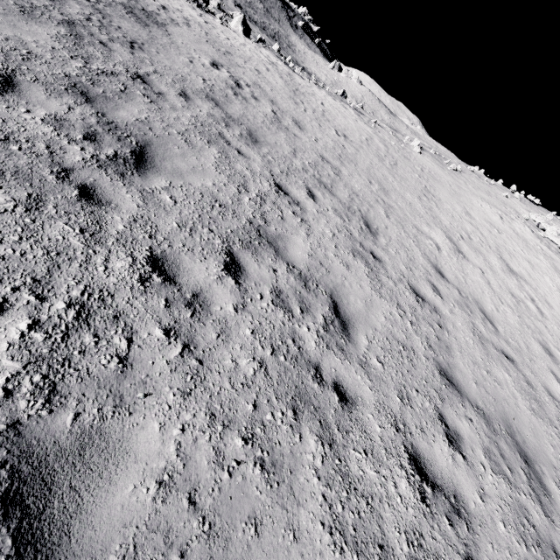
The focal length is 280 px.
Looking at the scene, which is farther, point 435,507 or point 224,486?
point 435,507

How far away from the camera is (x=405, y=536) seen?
2898 millimetres

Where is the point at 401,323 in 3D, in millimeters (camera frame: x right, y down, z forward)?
(2392, 855, 5527)

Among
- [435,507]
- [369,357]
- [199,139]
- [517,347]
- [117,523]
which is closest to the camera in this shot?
[117,523]

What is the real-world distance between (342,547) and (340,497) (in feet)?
1.20

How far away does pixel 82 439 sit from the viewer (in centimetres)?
205

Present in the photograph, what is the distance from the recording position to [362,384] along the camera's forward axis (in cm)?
396

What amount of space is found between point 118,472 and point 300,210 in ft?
18.3

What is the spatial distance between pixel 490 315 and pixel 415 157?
13167 millimetres

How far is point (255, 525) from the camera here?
2281 mm

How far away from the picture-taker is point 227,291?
12.3ft

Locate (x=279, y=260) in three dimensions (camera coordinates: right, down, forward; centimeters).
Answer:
(-1, -34, 483)

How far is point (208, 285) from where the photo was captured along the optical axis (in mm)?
3621

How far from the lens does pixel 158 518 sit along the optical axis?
2.00m

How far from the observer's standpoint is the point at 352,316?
15.9 feet

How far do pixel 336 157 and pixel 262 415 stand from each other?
10.1 metres

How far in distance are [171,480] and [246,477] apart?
0.65 m

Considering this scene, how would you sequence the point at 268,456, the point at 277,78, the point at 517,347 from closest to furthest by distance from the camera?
the point at 268,456 → the point at 517,347 → the point at 277,78

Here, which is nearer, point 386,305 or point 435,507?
point 435,507

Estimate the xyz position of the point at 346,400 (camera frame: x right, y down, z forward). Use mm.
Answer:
(870, 1564, 3641)

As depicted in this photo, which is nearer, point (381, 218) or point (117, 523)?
point (117, 523)

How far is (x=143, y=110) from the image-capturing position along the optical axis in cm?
562

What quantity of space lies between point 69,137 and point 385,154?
1456cm
